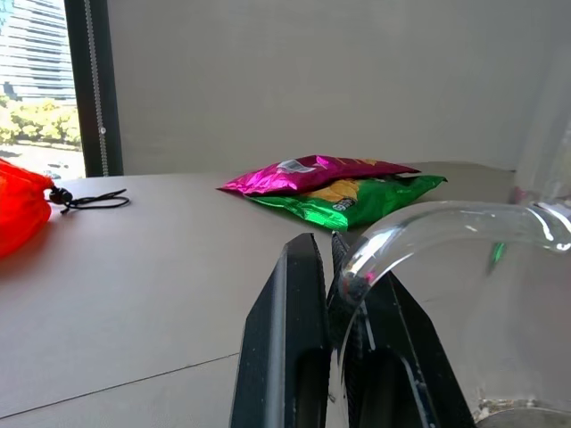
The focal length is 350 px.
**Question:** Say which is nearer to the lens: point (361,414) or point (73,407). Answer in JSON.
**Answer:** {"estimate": "point (361,414)"}

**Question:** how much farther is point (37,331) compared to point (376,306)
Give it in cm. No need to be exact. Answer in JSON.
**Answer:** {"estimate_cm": 10}

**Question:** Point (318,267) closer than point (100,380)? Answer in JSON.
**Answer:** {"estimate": true}

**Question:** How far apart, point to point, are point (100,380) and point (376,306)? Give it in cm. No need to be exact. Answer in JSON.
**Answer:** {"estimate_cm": 13}

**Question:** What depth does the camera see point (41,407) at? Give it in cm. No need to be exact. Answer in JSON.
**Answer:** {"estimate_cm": 13}

